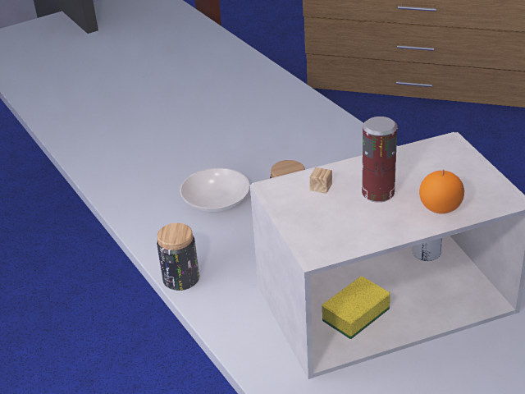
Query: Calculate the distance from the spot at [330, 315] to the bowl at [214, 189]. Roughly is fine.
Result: 0.5 m.
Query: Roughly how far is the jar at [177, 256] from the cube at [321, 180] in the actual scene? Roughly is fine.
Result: 0.3 m.
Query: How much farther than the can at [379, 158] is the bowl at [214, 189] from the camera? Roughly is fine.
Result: 0.5 m.
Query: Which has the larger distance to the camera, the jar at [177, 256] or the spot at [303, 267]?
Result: The jar at [177, 256].
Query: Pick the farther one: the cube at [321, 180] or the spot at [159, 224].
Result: The spot at [159, 224].
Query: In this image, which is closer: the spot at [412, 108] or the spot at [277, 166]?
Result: The spot at [277, 166].
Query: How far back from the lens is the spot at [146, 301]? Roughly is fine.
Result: 2.5 m.
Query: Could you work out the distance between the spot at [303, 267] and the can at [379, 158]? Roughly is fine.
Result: 0.2 m.
